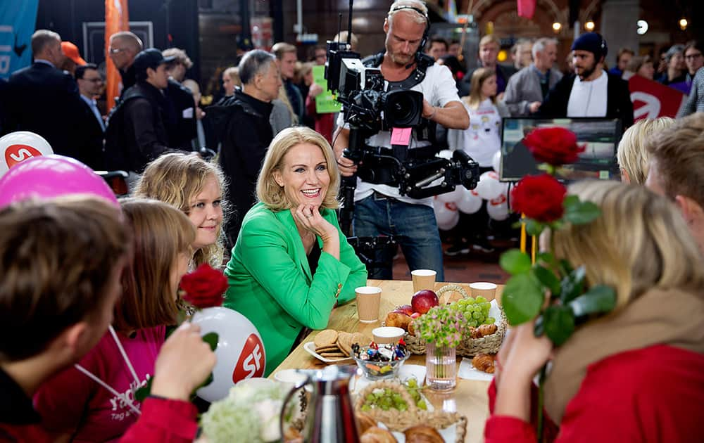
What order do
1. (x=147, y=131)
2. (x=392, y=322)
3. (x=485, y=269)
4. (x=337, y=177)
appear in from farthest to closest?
1. (x=485, y=269)
2. (x=147, y=131)
3. (x=337, y=177)
4. (x=392, y=322)

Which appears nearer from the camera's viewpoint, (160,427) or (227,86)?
(160,427)

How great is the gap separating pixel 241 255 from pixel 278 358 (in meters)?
0.39

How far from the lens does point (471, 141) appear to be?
6.11 metres

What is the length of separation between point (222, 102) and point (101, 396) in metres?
3.04

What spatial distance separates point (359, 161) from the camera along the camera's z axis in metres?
3.01

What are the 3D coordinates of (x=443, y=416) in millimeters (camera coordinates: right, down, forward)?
(194, 412, 1385)

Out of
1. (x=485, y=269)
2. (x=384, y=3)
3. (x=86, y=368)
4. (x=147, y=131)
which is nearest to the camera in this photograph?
(x=86, y=368)

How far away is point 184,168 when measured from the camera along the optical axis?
2393mm

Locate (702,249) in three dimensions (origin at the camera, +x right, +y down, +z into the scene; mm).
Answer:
(803, 64, 1504)

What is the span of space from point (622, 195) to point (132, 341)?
1.20m

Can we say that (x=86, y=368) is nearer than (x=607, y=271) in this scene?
No

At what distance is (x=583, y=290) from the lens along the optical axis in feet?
3.45

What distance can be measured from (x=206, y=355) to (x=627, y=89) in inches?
171

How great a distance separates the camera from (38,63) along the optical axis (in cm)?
496

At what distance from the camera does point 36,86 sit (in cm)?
486

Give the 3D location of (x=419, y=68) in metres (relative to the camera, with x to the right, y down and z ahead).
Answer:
(0.33, -0.74, 3.15)

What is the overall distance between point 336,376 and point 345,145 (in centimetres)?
222

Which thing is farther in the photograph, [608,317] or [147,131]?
[147,131]

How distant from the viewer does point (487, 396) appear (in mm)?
1632

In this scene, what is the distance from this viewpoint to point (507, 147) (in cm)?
448

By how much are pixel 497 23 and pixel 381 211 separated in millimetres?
14745

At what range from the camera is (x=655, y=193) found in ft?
3.58
